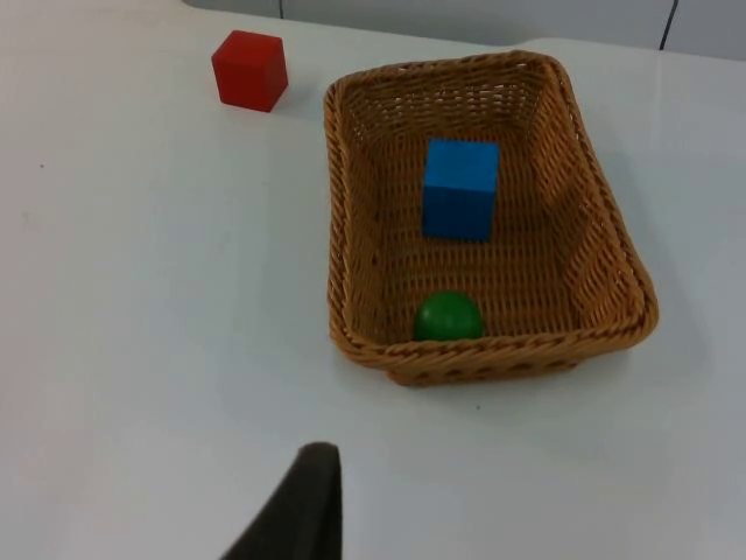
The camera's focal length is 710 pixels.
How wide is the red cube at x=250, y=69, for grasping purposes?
69 mm or so.
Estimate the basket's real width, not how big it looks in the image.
The basket: about 189 mm.
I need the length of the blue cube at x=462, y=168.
Estimated 69 mm.
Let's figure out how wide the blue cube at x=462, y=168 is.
48 mm, roughly.
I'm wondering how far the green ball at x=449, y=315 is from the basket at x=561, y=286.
I get 106 mm.
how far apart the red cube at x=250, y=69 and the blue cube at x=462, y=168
Best guess: 234 mm.
